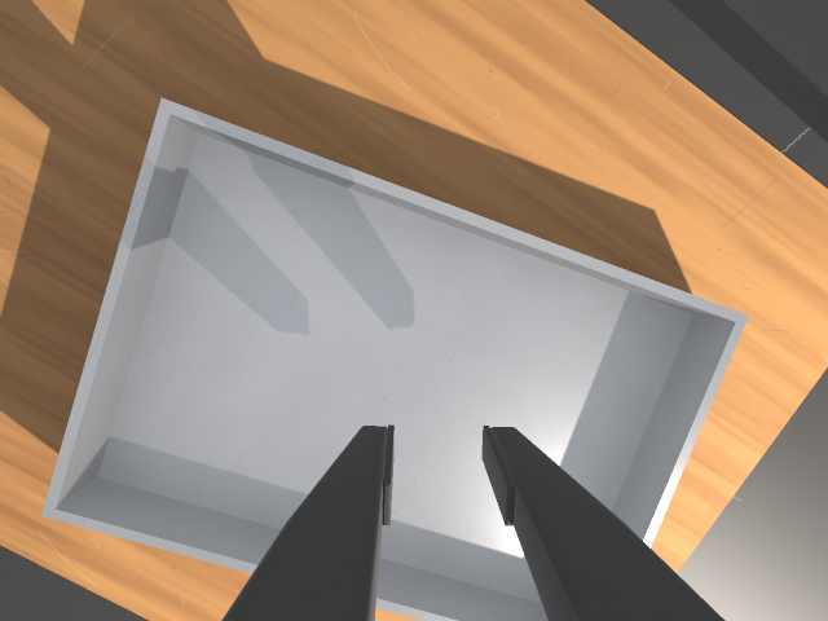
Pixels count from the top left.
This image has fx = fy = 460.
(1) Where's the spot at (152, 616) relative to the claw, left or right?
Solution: From the hand's current position, the spot at (152, 616) is to the left.
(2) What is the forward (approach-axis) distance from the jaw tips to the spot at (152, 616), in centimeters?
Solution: Counting only the direction the gripper points, the spot at (152, 616) is ahead of the jaw tips by 2.0 cm.
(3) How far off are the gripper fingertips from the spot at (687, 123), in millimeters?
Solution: From the fingertips, the distance to the spot at (687, 123) comes to 128 mm.
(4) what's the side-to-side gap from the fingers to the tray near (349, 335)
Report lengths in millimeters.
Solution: Centering the tool tip on the tray near (349, 335) calls for a sideways translation of 27 mm to the left.
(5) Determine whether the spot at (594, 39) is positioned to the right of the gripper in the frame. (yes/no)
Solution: yes
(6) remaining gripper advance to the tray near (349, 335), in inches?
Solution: The approach depth from the fingertips to the tray near (349, 335) is about 0.9 in.
